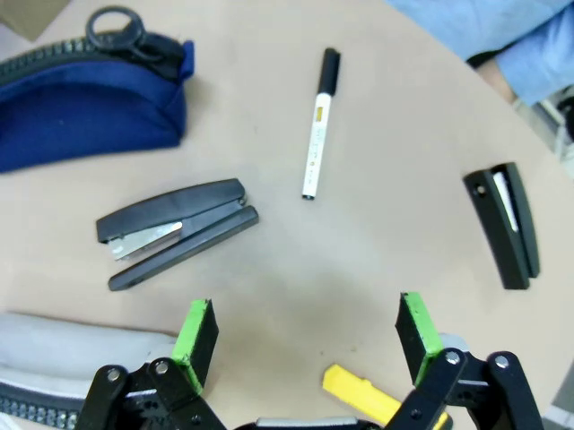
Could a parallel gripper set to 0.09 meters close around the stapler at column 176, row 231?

yes

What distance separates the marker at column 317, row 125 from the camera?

about 0.256 meters

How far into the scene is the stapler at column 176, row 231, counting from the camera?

about 0.225 meters

